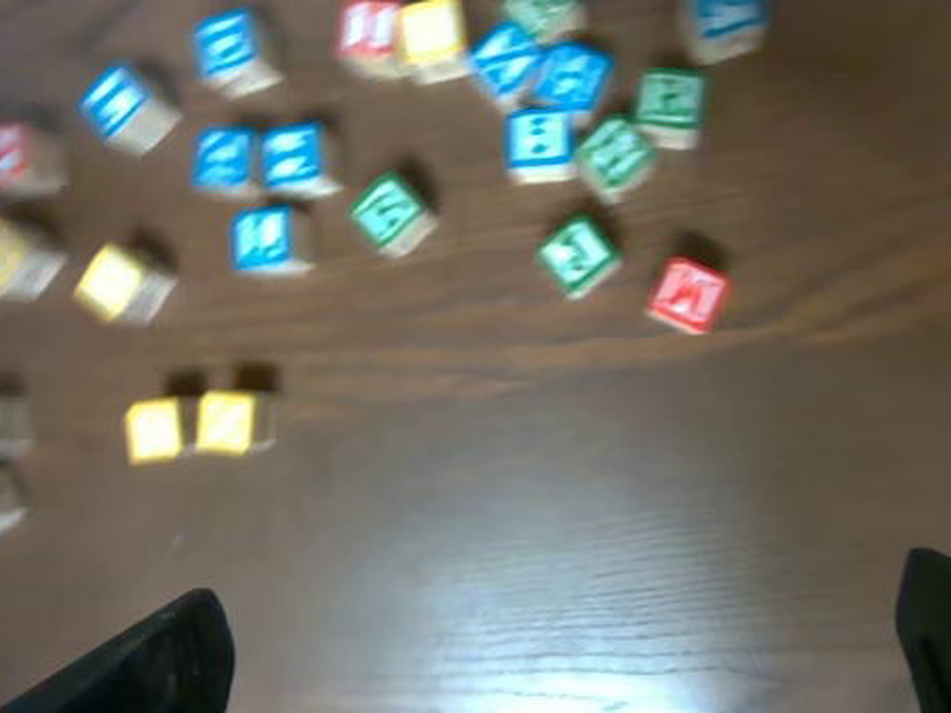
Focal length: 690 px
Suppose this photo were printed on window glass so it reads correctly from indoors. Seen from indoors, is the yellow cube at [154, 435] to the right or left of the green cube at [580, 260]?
left
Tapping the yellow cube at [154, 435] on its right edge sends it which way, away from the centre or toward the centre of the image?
away from the centre
